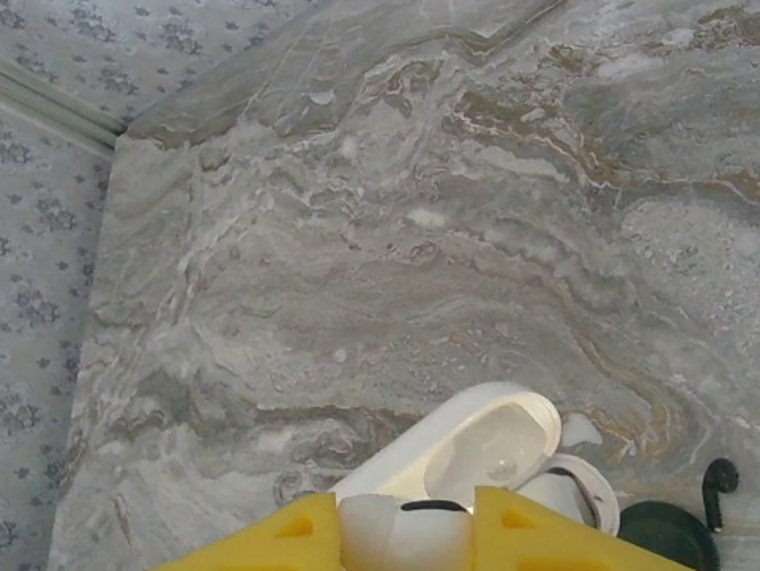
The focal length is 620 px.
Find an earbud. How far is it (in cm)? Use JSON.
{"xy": [722, 475], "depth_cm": 27.9}
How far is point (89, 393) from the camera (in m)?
0.61
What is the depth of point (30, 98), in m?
0.70
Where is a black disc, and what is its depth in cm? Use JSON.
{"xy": [659, 527], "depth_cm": 27.4}
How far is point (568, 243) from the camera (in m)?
0.36
